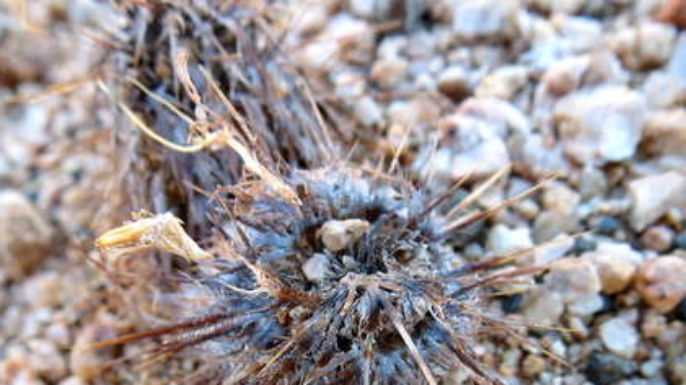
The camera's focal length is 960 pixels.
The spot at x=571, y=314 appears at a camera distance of 4.0 inches.
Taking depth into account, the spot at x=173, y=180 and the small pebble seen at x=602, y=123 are 1.9 inches apart.
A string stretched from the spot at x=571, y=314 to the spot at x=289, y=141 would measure 1.4 inches.
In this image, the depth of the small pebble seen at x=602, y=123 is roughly 4.3 inches.
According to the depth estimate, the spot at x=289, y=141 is 4.2 inches from the camera.
